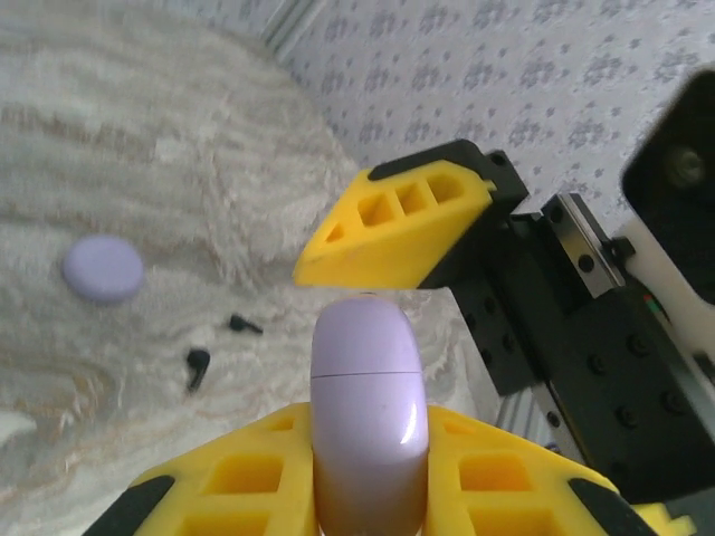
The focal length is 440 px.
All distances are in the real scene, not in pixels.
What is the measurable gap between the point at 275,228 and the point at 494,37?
478 millimetres

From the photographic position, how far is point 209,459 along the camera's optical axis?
6.4cm

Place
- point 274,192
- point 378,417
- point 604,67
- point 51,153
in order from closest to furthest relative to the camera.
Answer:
point 378,417
point 51,153
point 274,192
point 604,67

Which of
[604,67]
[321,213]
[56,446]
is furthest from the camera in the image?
[604,67]

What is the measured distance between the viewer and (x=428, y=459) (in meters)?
0.066

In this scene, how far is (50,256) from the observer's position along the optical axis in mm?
294

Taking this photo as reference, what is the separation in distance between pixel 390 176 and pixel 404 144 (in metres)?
0.677

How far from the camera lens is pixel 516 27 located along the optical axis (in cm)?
66.1

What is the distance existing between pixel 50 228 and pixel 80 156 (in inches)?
3.26

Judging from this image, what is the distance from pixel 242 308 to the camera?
1.277ft

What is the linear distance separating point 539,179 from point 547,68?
0.164 m

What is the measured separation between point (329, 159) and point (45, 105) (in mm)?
390

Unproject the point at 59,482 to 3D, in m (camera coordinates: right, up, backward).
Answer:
(-0.157, -0.114, -0.231)

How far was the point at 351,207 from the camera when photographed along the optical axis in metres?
0.135

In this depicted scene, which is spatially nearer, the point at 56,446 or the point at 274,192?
the point at 56,446

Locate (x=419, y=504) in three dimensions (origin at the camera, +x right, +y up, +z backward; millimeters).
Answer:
(10, -36, -66)

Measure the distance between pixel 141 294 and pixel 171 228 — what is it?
7.8 cm

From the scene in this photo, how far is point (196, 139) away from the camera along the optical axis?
477mm

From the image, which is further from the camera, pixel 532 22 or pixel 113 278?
pixel 532 22

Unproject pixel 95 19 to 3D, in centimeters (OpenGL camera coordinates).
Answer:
(-28.0, 26.8, -46.7)

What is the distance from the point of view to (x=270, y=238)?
1.551 feet

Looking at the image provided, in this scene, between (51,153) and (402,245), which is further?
(51,153)

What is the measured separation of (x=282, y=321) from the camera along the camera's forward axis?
16.36 inches
